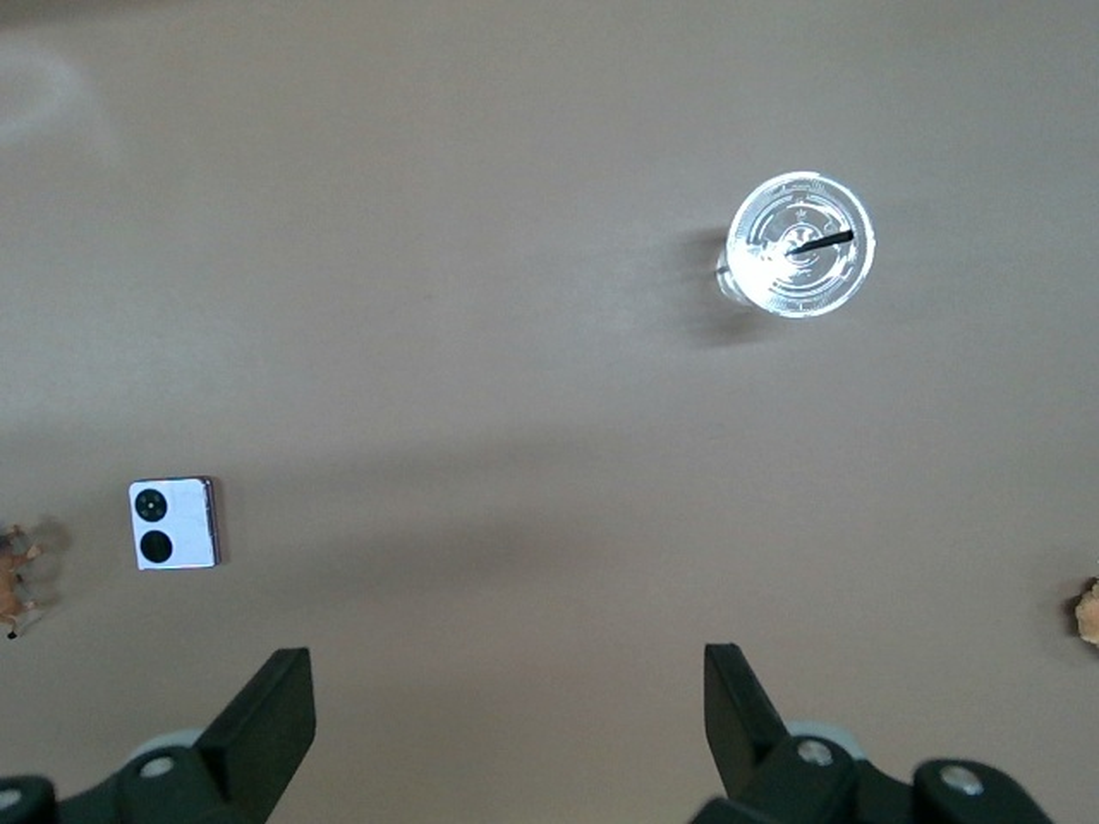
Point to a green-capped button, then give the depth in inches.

not visible

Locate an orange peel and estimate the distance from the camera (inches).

not in this picture

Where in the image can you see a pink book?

not in view

i need the depth for the phone

24.3 inches

